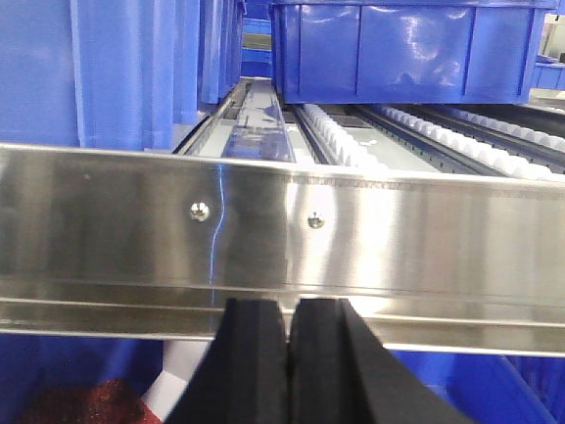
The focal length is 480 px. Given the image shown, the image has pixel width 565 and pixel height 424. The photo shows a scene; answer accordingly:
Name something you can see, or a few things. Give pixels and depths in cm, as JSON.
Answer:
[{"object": "blue bin", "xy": [413, 49], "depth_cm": 84.7}, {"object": "steel shelf rail", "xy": [285, 237], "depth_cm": 24.3}]

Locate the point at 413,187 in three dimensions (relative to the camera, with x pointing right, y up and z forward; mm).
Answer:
(65, 12, 237)

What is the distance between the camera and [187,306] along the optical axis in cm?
25.2

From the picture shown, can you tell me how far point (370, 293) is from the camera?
25.3cm

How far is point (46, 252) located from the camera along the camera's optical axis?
0.24m

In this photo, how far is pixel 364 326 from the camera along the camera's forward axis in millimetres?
96

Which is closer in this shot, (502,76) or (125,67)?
(125,67)

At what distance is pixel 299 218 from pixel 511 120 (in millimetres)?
778

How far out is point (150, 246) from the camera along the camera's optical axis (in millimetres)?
239

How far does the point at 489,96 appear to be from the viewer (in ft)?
2.95

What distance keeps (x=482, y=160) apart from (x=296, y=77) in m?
0.47

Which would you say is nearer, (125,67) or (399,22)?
(125,67)

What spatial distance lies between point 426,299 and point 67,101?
0.692 feet

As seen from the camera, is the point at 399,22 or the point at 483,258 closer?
the point at 483,258

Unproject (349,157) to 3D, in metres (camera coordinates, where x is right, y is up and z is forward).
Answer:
(0.060, 0.050, 0.433)

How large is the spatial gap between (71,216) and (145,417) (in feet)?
2.16

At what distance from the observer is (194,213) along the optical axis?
0.777 ft

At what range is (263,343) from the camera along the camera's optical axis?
88 millimetres
